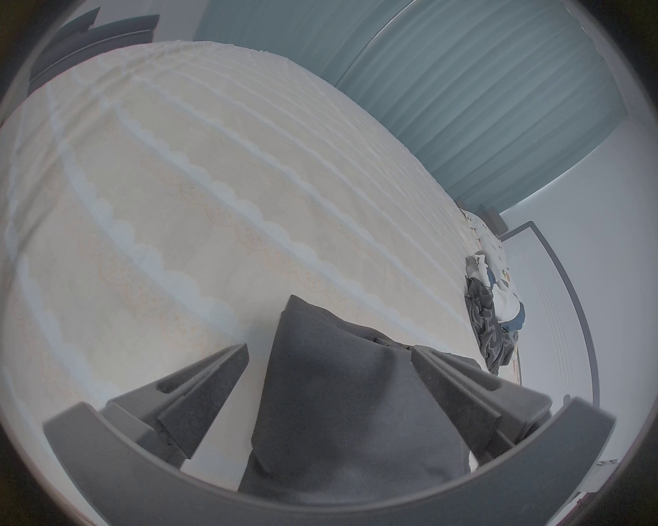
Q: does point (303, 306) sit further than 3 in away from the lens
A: yes
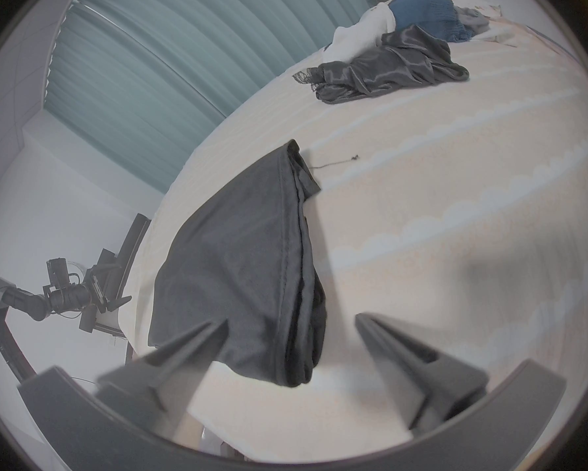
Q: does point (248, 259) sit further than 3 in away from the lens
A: yes
